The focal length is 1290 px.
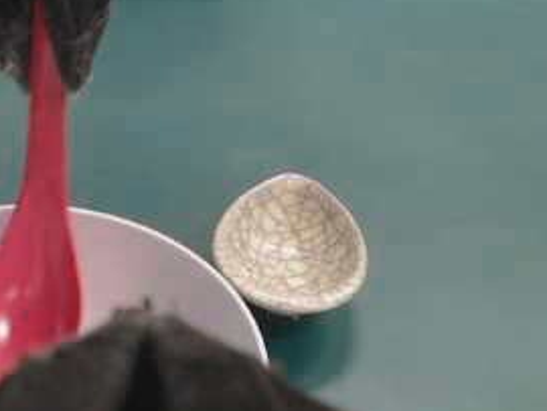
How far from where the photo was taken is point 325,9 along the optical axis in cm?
71.9

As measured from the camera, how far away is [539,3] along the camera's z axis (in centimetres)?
75.5

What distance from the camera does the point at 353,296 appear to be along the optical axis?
510 millimetres

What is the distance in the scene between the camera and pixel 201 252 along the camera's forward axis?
548 millimetres

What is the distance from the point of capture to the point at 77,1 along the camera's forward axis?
0.29 metres

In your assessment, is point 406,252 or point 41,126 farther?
point 406,252

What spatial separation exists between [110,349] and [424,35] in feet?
2.04

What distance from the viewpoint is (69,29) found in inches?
11.78

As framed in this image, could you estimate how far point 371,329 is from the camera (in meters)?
0.53

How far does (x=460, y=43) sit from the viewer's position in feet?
2.33

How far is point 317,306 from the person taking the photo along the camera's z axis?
0.50m

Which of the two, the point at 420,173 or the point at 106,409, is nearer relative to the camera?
the point at 106,409

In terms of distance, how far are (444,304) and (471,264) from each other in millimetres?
31

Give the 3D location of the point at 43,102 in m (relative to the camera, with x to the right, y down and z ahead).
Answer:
(-0.058, -0.026, 0.322)

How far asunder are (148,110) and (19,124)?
6.4cm

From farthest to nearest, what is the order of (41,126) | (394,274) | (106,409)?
(394,274) > (41,126) > (106,409)

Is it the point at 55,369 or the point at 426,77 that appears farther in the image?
the point at 426,77

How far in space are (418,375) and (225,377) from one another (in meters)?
0.42

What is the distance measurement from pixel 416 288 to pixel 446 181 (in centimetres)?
8.0

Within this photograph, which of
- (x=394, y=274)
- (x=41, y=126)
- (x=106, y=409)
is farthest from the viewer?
(x=394, y=274)

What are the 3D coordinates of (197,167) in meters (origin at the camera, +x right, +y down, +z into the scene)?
(-0.035, -0.018, 0.593)

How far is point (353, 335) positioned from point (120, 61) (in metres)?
0.21

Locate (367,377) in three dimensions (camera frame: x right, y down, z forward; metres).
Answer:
(0.037, 0.067, 0.505)
